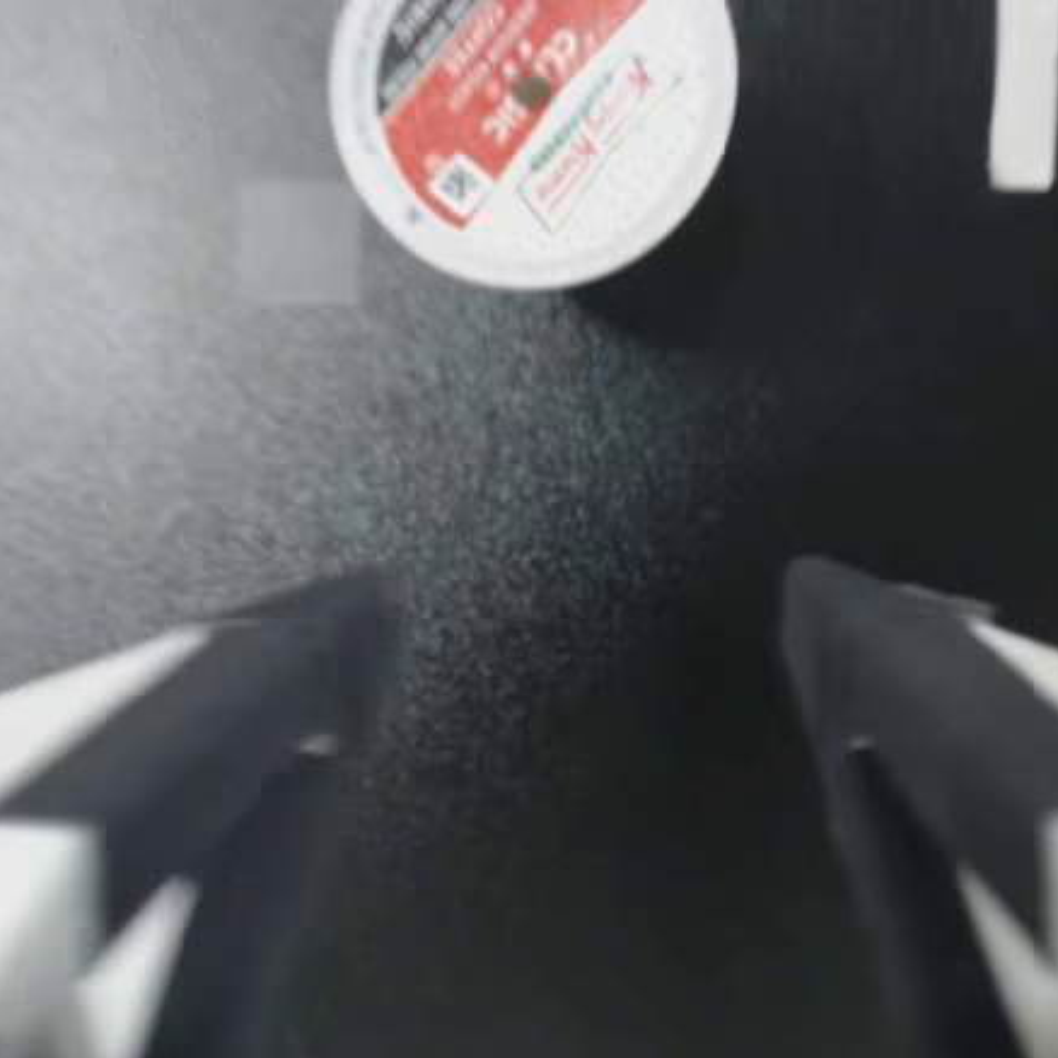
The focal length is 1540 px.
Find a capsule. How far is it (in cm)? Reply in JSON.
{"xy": [535, 124], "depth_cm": 19.3}
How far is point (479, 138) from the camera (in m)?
0.19
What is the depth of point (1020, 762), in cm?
7.6
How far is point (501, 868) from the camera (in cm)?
23.3
